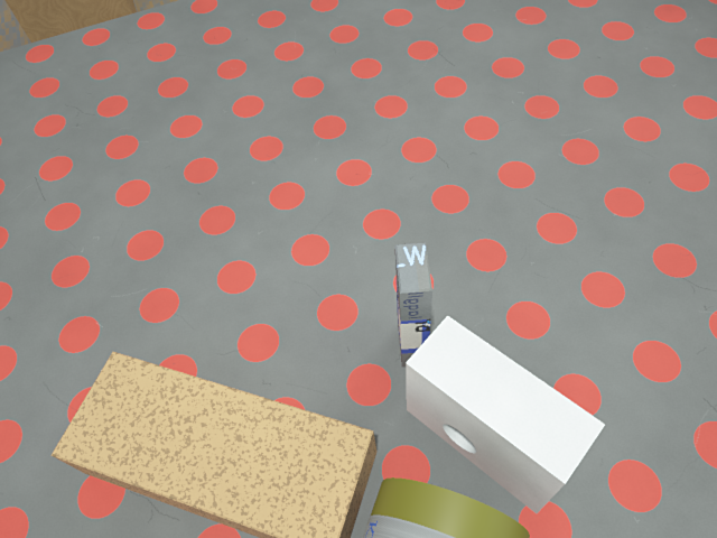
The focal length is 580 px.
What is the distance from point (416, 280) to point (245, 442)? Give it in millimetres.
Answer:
105
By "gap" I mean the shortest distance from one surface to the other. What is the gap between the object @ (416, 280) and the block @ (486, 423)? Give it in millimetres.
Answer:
7
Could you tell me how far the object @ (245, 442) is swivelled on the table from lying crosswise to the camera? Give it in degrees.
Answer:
18
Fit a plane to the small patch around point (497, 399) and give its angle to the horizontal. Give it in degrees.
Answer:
0
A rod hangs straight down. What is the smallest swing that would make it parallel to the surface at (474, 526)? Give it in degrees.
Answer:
73
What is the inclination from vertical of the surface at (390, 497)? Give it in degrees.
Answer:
38
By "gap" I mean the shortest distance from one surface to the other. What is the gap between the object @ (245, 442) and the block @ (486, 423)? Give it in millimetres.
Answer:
26
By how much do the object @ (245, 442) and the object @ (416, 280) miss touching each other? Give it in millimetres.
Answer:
47
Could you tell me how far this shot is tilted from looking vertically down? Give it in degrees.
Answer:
33
